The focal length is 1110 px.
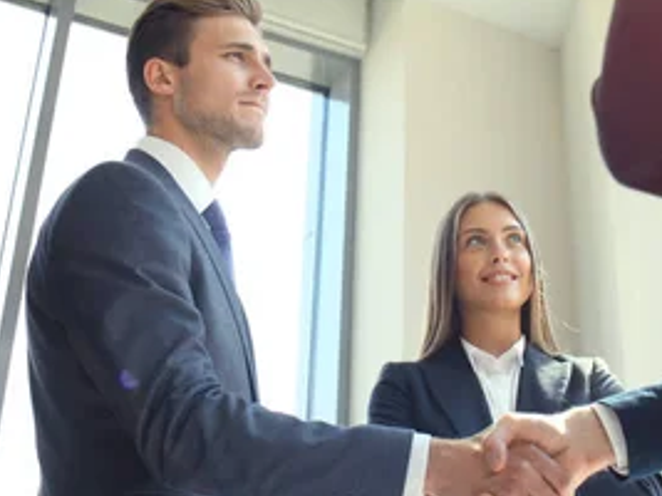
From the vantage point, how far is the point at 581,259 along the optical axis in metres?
4.01

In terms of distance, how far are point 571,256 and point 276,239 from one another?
1.10 meters

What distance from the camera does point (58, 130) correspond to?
12.2 ft

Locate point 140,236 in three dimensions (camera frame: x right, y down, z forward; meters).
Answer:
(-0.24, -0.02, 1.42)

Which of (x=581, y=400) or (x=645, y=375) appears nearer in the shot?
(x=581, y=400)

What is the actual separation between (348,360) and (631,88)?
11.1 ft

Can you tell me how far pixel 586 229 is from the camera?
13.1ft

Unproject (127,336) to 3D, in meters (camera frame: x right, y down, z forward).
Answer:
(-0.24, 0.10, 1.34)

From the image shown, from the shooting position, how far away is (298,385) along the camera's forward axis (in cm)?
404

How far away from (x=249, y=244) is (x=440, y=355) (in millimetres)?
1764

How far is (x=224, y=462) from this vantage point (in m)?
1.26

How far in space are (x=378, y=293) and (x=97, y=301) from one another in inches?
100

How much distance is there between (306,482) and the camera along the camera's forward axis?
4.18ft

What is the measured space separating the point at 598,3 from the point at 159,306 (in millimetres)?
3111

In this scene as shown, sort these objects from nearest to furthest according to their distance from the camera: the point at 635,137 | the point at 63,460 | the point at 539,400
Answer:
the point at 635,137
the point at 63,460
the point at 539,400

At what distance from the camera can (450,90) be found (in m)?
4.19

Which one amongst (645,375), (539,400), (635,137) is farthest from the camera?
(645,375)

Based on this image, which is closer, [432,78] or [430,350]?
[430,350]

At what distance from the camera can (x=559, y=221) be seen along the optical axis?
164 inches

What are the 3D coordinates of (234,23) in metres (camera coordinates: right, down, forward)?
(-0.17, -0.40, 1.99)

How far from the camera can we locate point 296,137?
4481mm

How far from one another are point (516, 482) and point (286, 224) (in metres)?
2.81

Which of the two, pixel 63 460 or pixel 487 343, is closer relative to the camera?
pixel 63 460
